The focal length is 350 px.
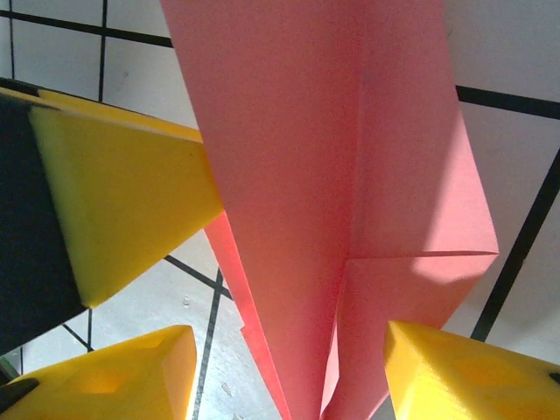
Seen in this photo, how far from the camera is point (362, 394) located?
0.12 metres

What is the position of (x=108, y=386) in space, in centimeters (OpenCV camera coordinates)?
(-3.4, 3.4, 6.8)

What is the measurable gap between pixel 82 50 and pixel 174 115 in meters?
0.08

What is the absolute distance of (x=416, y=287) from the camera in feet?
0.36

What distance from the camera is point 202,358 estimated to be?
0.17 metres

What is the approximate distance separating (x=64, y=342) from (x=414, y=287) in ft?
0.86

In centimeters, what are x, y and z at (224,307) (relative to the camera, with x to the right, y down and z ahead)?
(-2.6, 4.4, 16.1)

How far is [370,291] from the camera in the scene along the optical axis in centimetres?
11.5

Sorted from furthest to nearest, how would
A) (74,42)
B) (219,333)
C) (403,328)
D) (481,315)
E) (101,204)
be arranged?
(74,42) → (219,333) → (481,315) → (403,328) → (101,204)

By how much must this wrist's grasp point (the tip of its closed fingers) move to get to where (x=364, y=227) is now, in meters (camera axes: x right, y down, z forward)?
(0.026, -0.030, 0.022)

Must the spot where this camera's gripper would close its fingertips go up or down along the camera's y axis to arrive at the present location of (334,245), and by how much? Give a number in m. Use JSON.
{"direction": "up", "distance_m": 0.024}

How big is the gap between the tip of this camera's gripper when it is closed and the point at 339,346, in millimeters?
37

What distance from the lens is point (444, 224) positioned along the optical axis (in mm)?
102

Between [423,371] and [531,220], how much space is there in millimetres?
56

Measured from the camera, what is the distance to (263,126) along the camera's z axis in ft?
0.27

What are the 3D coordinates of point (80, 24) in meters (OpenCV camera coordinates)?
(-0.106, -0.101, 0.182)

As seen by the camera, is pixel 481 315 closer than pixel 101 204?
No

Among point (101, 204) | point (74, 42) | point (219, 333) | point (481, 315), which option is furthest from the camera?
point (74, 42)

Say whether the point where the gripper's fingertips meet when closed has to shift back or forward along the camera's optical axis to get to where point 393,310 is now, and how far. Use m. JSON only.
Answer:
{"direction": "forward", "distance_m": 0.019}

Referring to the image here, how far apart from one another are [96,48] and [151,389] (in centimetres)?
18.0

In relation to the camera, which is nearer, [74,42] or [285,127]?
[285,127]

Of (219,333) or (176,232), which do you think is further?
(219,333)

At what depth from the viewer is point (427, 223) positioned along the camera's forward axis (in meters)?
0.10

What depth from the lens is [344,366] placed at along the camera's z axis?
0.402ft

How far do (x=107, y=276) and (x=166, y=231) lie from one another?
0.045 ft

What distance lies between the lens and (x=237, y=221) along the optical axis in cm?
8.3

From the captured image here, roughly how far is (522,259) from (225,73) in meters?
0.09
